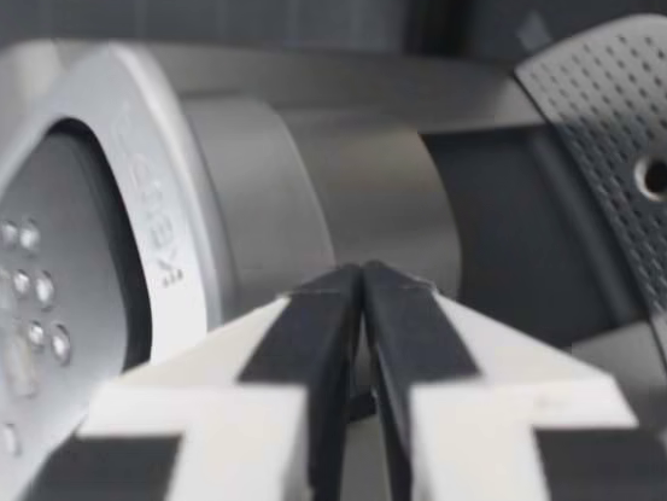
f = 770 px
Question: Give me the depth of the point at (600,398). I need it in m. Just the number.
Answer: 0.06

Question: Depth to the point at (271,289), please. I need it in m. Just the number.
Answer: 0.19

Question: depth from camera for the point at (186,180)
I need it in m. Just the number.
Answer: 0.18

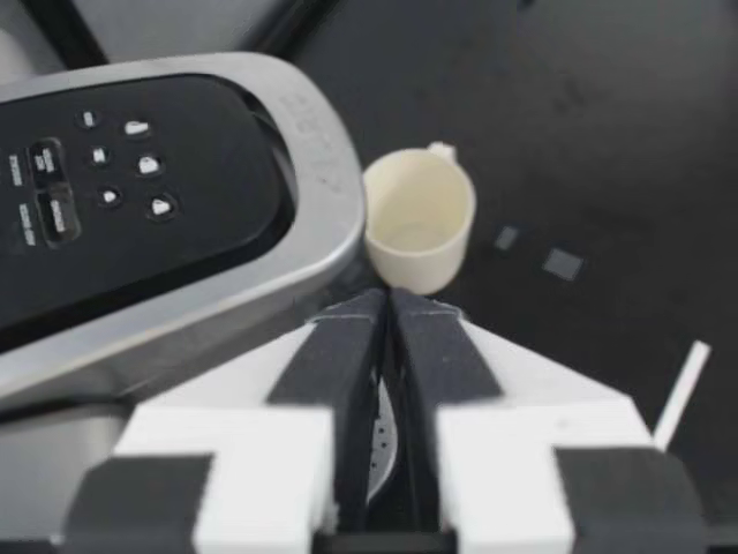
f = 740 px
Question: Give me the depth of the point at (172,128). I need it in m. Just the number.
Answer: 0.23

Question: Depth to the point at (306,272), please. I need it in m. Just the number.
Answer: 0.22

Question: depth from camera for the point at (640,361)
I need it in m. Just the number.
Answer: 0.49

